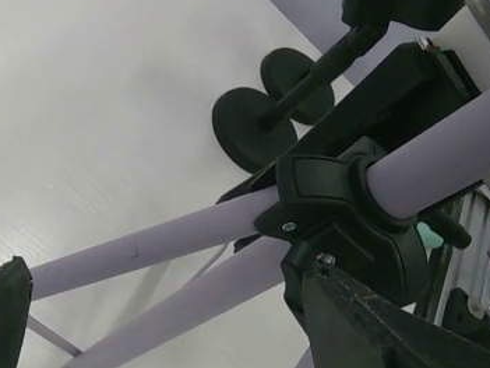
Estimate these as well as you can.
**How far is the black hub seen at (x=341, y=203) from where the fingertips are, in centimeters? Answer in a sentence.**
The black hub seen at (x=341, y=203) sits 5.9 cm from the gripper's fingertips.

